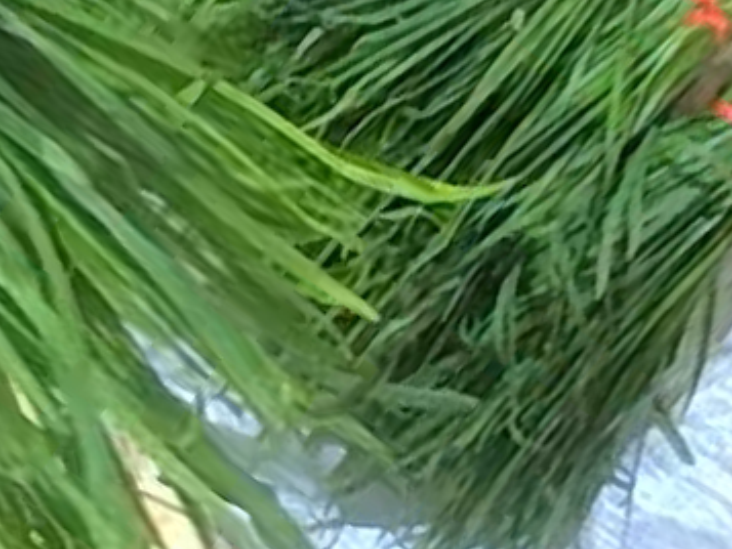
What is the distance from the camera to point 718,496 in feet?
3.114

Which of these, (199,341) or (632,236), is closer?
(632,236)

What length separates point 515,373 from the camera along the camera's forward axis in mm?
916

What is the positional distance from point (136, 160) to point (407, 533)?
0.352 meters

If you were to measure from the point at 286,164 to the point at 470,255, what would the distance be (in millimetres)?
154

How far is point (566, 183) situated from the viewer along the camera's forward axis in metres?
0.941

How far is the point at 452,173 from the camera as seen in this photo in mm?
930

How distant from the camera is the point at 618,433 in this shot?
0.967 m

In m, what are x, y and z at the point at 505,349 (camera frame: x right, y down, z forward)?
(0.101, 0.054, 0.918)

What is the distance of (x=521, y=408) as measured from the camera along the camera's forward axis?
2.994 ft

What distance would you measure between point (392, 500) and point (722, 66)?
455mm

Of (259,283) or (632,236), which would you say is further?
(259,283)

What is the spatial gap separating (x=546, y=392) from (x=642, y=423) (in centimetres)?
11.2

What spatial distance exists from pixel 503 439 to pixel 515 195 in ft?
0.586

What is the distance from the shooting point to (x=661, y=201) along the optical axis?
0.926 meters

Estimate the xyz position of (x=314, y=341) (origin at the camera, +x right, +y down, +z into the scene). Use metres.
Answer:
(-0.039, 0.051, 0.960)

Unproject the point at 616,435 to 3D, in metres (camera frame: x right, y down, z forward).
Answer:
(0.189, 0.122, 0.967)

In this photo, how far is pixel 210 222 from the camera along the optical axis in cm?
97.0

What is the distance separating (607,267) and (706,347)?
17.2 centimetres

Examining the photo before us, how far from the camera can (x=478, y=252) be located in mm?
926
